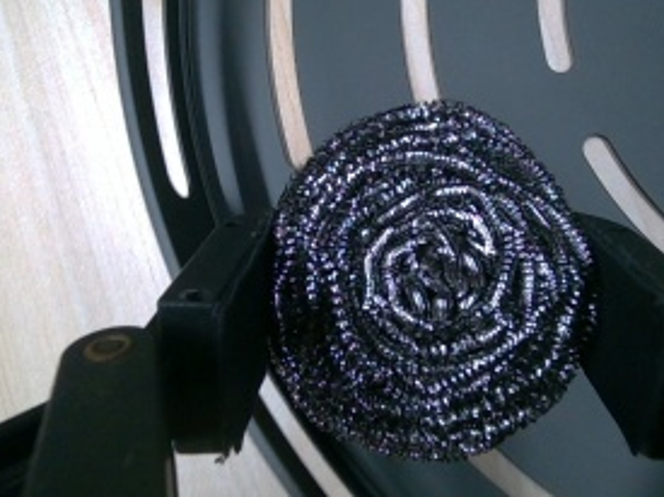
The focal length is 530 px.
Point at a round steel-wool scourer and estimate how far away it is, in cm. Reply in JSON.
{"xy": [433, 322], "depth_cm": 7.2}
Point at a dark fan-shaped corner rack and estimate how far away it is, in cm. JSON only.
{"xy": [631, 114], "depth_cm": 15.2}
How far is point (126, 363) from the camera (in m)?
0.061
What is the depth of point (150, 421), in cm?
5.2
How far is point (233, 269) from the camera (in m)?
0.073
